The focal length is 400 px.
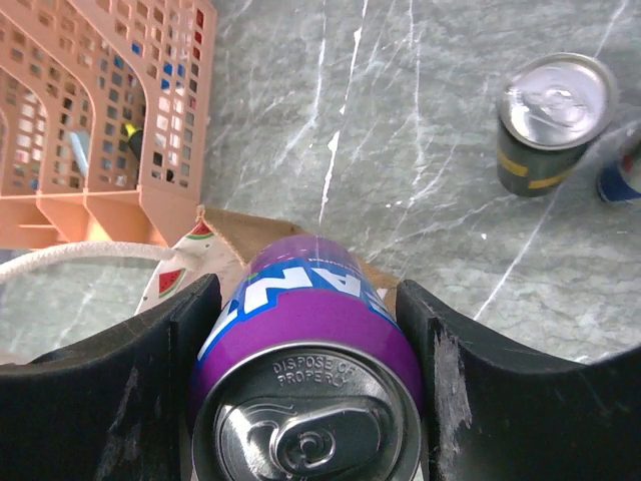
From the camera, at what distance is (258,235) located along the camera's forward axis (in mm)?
315

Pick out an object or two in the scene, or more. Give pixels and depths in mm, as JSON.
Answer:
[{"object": "purple can", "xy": [300, 301], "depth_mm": 99}]

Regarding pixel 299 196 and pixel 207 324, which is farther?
pixel 299 196

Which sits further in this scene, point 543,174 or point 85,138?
point 85,138

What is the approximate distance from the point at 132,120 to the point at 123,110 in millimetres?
16

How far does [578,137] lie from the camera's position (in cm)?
20.7

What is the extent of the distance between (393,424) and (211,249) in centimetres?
25.6

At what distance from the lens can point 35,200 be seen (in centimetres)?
49.9

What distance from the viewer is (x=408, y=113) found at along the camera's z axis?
392mm

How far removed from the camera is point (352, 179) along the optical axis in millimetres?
407

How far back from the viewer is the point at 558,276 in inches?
12.88

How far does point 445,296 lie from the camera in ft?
1.179

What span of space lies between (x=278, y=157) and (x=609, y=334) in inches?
13.82

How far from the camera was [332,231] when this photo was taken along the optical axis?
0.408 meters

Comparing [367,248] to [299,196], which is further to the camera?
[299,196]

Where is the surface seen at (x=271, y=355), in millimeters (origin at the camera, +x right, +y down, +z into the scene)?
(-12, 26, 86)

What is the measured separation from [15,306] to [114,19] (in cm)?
47.0

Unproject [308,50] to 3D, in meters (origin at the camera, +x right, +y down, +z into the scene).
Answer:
(-0.022, -0.212, 0.444)
